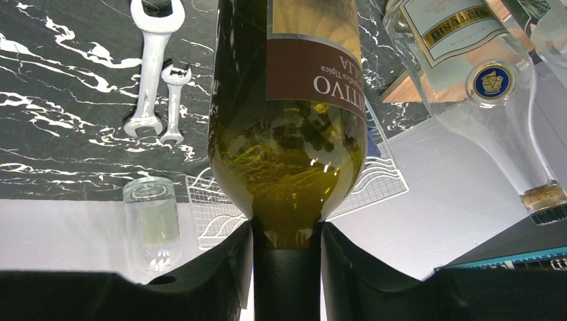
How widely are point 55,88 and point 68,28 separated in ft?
0.273

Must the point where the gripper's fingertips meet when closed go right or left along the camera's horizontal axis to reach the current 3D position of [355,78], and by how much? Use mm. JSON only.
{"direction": "right", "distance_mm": 31}

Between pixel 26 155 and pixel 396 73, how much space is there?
1.780 feet

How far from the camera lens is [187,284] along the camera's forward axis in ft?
0.217

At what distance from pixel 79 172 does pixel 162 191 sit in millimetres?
143

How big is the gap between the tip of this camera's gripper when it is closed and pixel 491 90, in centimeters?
21.3

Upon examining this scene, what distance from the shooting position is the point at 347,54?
0.379ft

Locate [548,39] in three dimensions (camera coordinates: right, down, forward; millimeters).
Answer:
(206, -97, 224)

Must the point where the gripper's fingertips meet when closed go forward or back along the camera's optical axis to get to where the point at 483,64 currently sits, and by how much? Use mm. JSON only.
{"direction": "forward", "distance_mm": 90}

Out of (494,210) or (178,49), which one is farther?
(494,210)

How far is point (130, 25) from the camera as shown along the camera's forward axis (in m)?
0.251

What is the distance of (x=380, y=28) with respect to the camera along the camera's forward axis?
0.351 meters

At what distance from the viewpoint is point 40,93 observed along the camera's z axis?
0.293 metres

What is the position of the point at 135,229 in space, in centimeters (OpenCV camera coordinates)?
(-27.4, 12.2, 53.2)

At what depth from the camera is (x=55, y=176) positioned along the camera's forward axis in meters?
0.448

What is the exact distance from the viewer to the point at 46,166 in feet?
1.371

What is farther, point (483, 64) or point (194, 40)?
point (194, 40)

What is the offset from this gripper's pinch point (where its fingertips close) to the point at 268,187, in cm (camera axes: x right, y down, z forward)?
(-0.4, -1.0, -4.5)

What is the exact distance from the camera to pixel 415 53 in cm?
28.6

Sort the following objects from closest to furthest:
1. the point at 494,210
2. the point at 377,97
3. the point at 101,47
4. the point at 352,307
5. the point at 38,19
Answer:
the point at 352,307 → the point at 38,19 → the point at 101,47 → the point at 377,97 → the point at 494,210

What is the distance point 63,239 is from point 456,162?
2.617ft

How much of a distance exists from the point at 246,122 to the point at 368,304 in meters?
0.068

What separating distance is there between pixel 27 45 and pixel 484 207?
74.9 cm

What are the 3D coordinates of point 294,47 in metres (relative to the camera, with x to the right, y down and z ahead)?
(0.004, -0.042, 0.104)

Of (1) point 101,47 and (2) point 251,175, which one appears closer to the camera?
(2) point 251,175

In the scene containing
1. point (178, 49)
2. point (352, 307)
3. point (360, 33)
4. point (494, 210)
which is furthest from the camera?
point (494, 210)

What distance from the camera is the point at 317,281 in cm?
11.2
